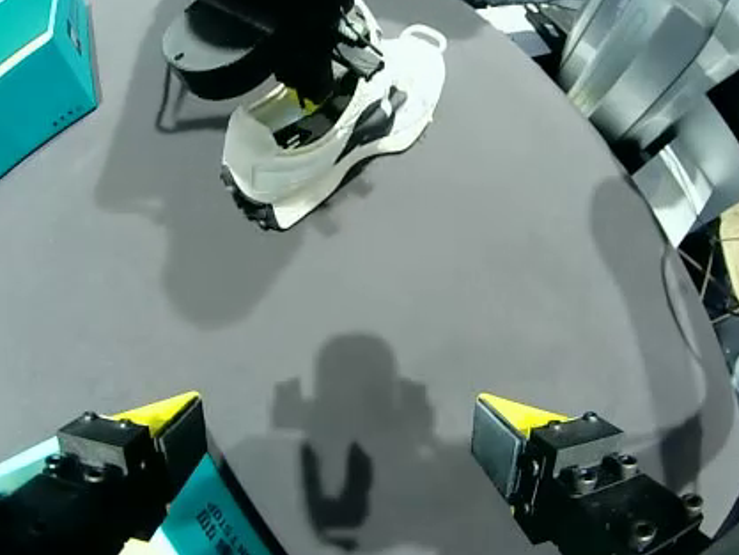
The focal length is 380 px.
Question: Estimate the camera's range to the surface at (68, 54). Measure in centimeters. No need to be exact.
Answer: 28

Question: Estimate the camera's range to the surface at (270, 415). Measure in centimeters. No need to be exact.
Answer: 30

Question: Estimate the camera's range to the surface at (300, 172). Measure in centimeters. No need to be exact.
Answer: 30

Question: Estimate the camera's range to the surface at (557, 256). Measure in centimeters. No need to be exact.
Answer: 38

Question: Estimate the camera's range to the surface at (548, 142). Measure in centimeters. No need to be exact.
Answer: 42

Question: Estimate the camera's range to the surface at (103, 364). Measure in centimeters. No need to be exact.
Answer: 29

